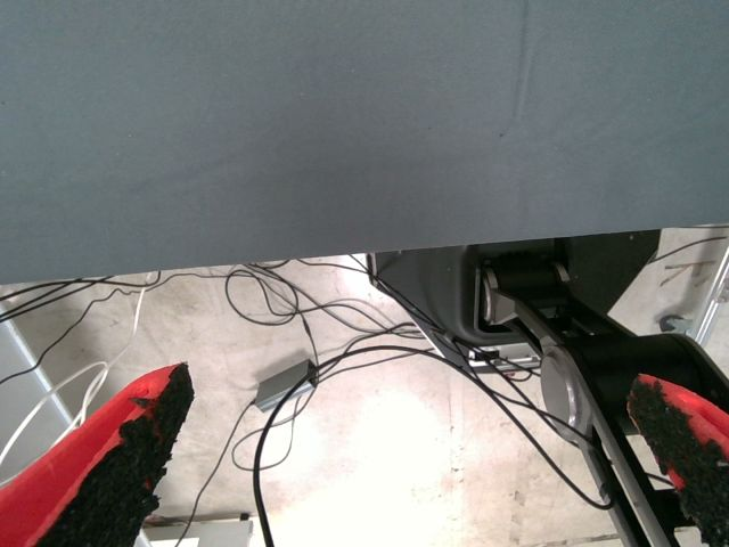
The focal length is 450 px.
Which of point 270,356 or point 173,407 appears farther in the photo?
point 270,356

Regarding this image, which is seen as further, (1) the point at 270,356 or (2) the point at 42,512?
(1) the point at 270,356

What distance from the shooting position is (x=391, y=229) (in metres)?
0.273

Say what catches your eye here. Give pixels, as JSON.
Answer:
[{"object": "small grey box", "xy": [284, 384]}]

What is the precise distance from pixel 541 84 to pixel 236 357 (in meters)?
1.369

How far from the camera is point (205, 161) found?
24.6 centimetres

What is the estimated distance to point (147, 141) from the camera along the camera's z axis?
9.42 inches

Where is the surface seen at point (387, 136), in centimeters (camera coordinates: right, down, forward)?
(0.9, -7.9, 24.6)

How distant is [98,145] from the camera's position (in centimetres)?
23.9

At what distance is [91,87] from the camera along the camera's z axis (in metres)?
0.225

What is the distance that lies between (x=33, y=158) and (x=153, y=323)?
48.26 inches

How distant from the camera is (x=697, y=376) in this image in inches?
20.71

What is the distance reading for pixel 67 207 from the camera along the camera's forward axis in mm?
254

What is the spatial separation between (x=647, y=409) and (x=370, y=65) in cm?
20.1

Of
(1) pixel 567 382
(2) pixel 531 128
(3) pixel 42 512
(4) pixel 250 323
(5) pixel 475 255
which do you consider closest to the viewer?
(3) pixel 42 512

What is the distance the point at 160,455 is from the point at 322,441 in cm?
172.2

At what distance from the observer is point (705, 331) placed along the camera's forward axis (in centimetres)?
140.6

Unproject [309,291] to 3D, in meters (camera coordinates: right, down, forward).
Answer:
(-0.187, 0.035, 1.330)
